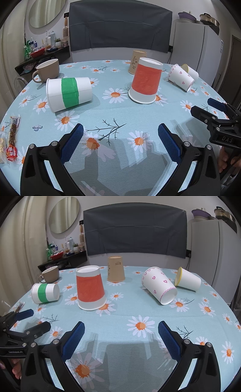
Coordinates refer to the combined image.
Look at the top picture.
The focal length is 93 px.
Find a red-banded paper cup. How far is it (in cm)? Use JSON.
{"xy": [145, 83], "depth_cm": 18.5}
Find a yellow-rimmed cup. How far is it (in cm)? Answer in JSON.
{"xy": [189, 72], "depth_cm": 32.2}
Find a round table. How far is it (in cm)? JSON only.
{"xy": [120, 114], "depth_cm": 18.2}
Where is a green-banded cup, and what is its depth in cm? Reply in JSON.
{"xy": [69, 93], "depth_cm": 15.2}
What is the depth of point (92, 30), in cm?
72.8
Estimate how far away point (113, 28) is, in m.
0.75
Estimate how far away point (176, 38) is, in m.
0.80
